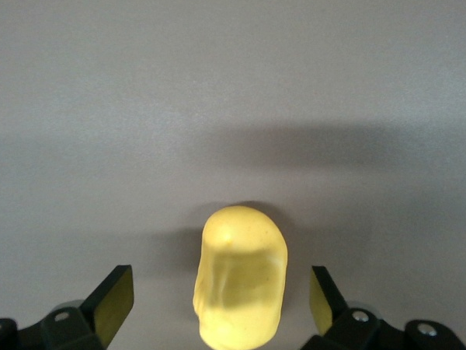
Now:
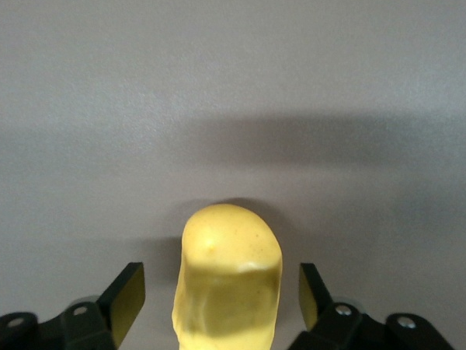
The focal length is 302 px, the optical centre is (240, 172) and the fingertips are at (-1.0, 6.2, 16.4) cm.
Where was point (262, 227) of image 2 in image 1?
[270, 225]
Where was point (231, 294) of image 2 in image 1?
[245, 281]
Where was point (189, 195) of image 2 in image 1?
[207, 198]
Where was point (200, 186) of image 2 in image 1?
[217, 190]
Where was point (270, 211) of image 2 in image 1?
[277, 212]
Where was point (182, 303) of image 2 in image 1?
[203, 289]
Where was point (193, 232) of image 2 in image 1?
[213, 229]
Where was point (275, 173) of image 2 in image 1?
[281, 180]
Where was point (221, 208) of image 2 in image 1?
[236, 209]
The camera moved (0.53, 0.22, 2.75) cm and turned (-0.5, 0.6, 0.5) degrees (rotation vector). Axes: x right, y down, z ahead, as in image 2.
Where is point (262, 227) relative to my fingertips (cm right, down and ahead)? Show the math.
Match in image 1: (270, 225)
Lens distortion: small
Without the rotation = (270, 225) rotated by (0.5, -0.6, -0.5) degrees = (267, 222)
Shift in x = 267 - 262 = 5 px, too small to triangulate
Depth by eye ≈ 15.2 cm
Right of the camera = (x - centre x) · depth / focal length = (262 - 240) · 15.2 / 302 = 1.1 cm
Down from the camera = (y - centre y) · depth / focal length = (227 - 172) · 15.2 / 302 = 2.8 cm
From the fingertips = (right, down, depth) - fingertips = (1.1, 2.8, 15.2) - (-1.0, 6.2, 16.4) = (2.1, -3.4, -1.2) cm
Between the fingers? no
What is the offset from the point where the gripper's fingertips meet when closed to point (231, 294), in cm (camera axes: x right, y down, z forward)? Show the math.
Match in image 1: (245, 281)
Lens distortion: small
Without the rotation = (245, 281) rotated by (0.5, -0.6, -0.5) degrees = (243, 278)
Shift in y = 278 - 294 = -16 px
Pixels from centre = 278 - 172 = 106 px
Depth = (focal length · move down - pixels from centre · move ahead) / shift = (302 · 0.22 - 106 · 2.75) / (-16) = (66.44 - 291.5) / (-16) = -225.06 / (-16) = 14.1 cm
Right of the camera = (x - centre x) · depth / focal length = (231 - 240) · 14.1 / 302 = -0.4 cm
Down from the camera = (y - centre y) · depth / focal length = (294 - 172) · 14.1 / 302 = 5.7 cm
From the fingertips = (right, down, depth) - fingertips = (-0.4, 5.7, 14.1) - (-1.0, 6.2, 16.4) = (0.6, -0.5, -2.3) cm
Between the fingers? yes
